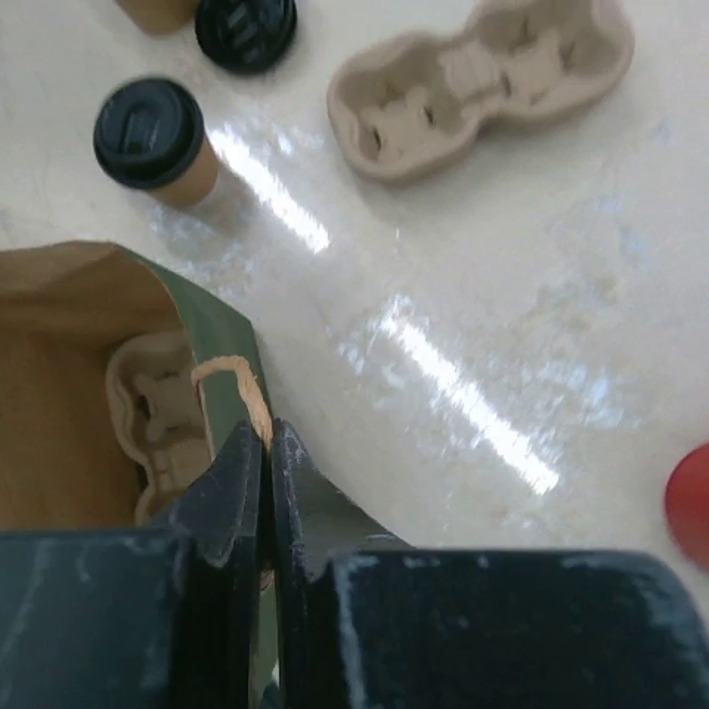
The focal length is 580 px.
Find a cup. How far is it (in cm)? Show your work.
Pixel: (155, 141)
Edge pixels: (138, 187), (186, 91)
Apparent size = sqrt((186 - 138)**2 + (187 - 91)**2) = 107 px
Actual size ~ 7.9 cm
Distance from the camera = focal length * actual size / apparent size = 580 * 7.9 / 107 = 42.8 cm
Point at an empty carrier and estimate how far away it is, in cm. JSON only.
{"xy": [477, 81], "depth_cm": 42.2}
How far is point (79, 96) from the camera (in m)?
0.56
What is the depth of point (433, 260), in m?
0.48
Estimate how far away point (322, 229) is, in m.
0.50
